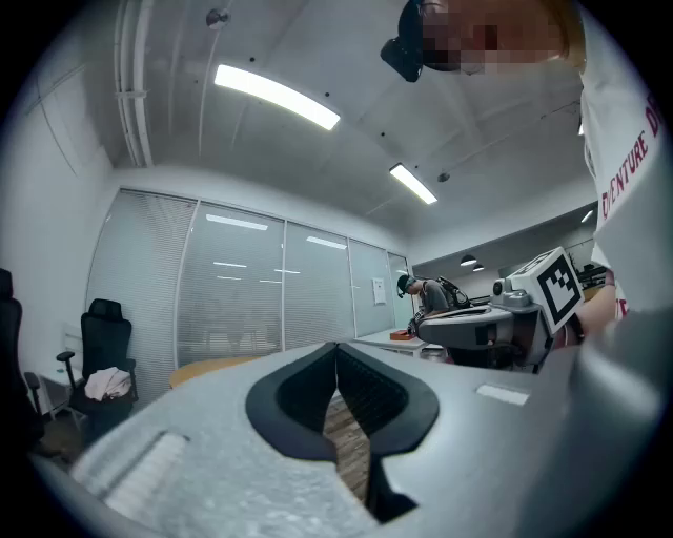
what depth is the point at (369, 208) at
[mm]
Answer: The camera is 3526 mm from the point at (369, 208).
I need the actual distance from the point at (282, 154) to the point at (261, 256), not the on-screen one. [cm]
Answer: Roughly 190.9 cm in a straight line.
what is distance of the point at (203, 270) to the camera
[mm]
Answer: Somewhere near 1361 mm.
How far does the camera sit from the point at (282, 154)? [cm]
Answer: About 234.2 cm from the camera.
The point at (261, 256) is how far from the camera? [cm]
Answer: I'd say 178.5 cm.
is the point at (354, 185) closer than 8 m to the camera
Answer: yes
